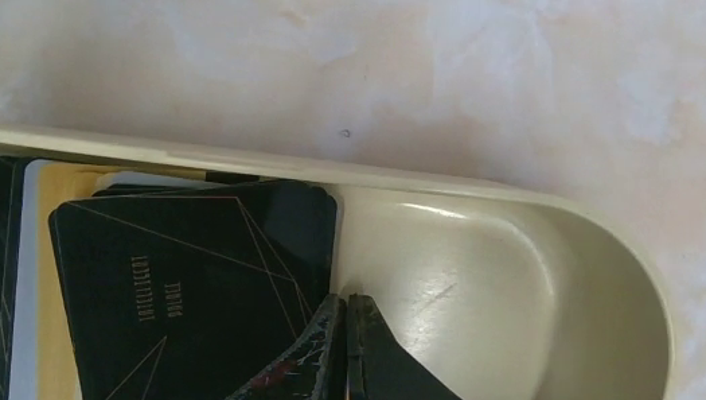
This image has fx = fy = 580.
the spot at (444,208) z-depth: 15 cm.
sensor-to-spot at (81,396) distance: 13 cm.
sensor-to-spot at (195,8) distance: 14 cm.
